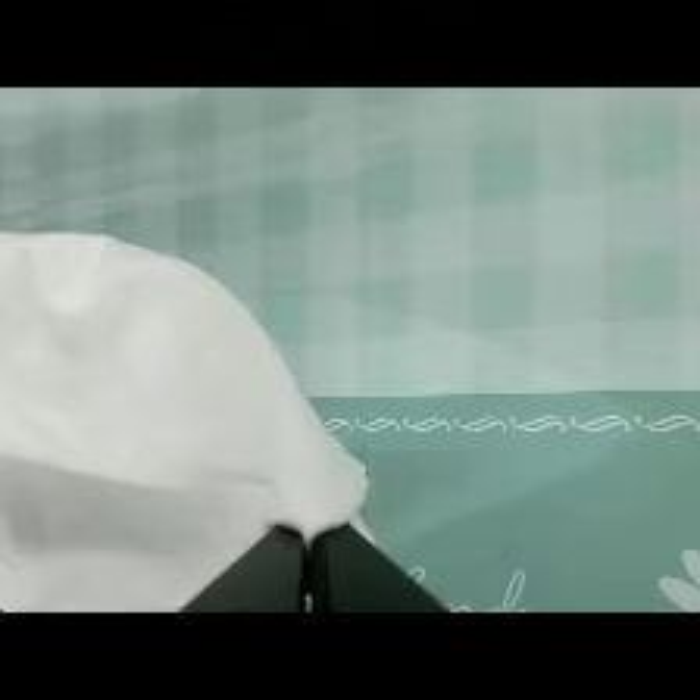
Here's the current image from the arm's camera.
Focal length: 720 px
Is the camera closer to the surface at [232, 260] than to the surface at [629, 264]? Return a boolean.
false
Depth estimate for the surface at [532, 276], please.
roughly 0.436 meters
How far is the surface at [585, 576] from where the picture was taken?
roughly 0.414 meters
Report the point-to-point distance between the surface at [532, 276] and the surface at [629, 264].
roughly 0.053 meters
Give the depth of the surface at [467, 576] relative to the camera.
roughly 0.445 meters
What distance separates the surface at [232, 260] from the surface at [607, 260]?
roughly 0.260 meters
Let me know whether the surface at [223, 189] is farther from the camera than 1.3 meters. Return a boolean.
false
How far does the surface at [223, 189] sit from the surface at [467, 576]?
roughly 0.328 meters
